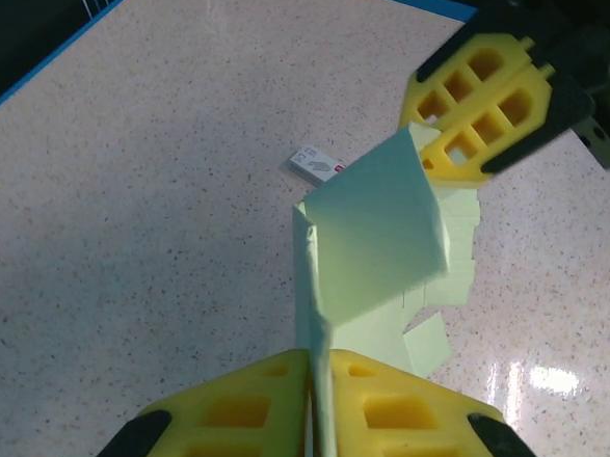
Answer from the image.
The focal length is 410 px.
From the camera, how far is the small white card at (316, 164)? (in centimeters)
40.9
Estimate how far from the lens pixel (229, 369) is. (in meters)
0.319
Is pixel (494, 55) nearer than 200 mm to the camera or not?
yes
